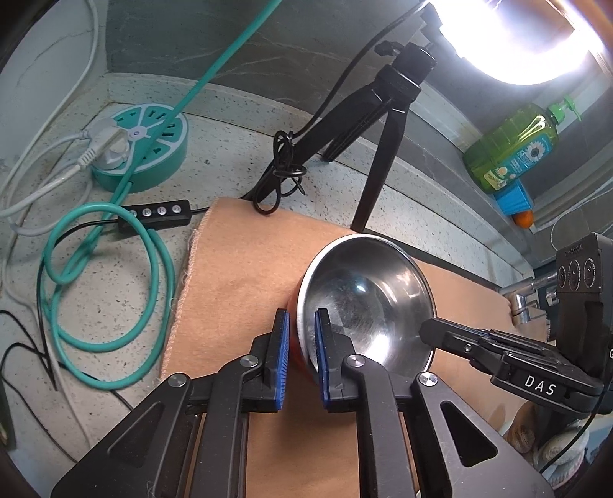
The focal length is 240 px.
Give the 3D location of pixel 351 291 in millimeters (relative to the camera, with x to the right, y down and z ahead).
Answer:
(35, 27, 167)

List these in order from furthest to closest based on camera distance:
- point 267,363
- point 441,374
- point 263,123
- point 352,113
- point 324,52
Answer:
1. point 263,123
2. point 441,374
3. point 324,52
4. point 352,113
5. point 267,363

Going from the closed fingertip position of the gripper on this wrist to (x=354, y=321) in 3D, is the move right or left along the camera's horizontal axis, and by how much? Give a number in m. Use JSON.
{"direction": "right", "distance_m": 0.038}

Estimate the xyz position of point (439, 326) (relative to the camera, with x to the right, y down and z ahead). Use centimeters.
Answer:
(9.3, 4.9, 13.5)

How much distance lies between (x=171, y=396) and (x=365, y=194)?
0.187 meters

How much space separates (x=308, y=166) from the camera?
282 millimetres

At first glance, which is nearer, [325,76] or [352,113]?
[352,113]

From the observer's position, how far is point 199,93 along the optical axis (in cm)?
21.7

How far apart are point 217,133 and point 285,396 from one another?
0.930 ft

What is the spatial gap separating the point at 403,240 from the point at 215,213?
24.6 centimetres

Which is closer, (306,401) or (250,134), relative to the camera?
(306,401)

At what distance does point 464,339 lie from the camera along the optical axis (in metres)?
0.115

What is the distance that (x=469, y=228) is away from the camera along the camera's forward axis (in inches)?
15.34

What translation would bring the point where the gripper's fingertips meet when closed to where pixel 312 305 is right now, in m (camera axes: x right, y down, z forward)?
(0.007, -0.002, 0.020)

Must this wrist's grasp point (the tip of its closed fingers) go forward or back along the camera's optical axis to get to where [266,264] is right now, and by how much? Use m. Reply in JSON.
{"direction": "forward", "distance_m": 0.043}

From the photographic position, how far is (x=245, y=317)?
15.3 cm

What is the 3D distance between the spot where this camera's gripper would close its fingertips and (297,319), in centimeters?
2.1

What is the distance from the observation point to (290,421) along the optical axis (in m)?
0.136

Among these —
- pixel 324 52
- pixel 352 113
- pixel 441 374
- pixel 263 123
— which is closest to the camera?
pixel 352 113

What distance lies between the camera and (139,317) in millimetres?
151

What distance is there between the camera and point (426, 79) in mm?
269

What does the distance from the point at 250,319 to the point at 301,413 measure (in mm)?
79

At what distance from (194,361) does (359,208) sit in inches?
6.84

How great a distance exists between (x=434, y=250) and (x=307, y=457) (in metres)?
0.326

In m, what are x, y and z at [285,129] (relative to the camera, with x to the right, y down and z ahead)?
(-0.021, -0.158, 0.267)

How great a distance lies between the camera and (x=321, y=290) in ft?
0.515

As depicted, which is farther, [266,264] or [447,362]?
[447,362]
